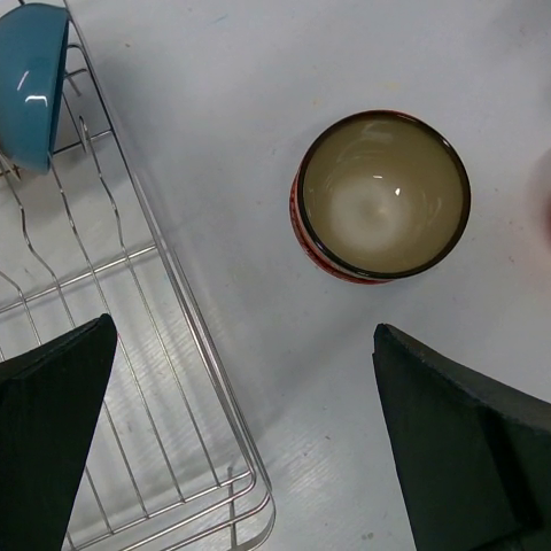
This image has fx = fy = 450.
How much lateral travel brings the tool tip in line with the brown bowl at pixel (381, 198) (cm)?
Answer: 9 cm to the right
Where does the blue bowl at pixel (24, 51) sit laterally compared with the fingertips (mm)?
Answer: 144 mm to the left
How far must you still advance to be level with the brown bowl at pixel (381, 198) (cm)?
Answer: 18 cm
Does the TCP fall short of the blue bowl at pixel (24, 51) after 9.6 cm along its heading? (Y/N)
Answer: Y
